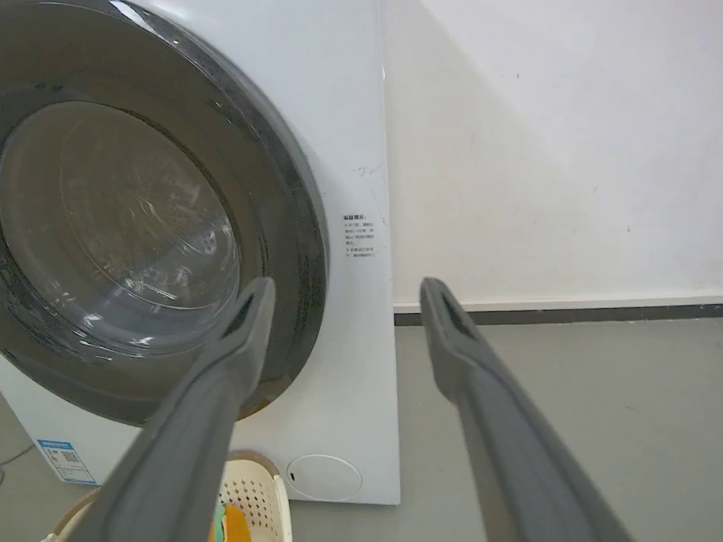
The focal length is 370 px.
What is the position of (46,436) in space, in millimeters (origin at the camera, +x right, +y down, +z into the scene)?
(-520, 274, 562)

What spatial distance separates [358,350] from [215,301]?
19.7 cm

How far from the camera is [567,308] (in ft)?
3.170

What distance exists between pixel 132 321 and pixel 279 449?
27.4 cm

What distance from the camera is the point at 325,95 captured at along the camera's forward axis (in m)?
0.319

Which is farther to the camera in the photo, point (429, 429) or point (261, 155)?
point (429, 429)

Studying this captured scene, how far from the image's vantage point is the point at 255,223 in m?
0.344

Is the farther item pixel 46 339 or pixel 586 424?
pixel 586 424

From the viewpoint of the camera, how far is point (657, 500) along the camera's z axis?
0.573m

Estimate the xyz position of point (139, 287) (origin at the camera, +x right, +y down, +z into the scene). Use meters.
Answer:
(-0.299, 0.022, 0.477)

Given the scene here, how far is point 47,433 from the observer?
55.8cm

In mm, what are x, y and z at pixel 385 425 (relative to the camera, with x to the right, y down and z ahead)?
(30, 205, 492)

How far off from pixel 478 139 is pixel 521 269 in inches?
13.40

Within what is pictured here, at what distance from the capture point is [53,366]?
45.6 cm

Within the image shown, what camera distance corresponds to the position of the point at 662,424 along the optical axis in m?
0.699

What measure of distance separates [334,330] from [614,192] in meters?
0.774

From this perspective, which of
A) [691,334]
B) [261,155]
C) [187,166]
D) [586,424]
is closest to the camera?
[261,155]

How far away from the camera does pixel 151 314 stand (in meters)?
0.490

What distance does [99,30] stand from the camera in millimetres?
271

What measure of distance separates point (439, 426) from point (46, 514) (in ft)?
2.420

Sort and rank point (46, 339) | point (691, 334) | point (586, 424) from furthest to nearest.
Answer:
point (691, 334)
point (586, 424)
point (46, 339)

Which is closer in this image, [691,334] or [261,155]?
[261,155]

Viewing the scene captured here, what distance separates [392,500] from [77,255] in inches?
22.57
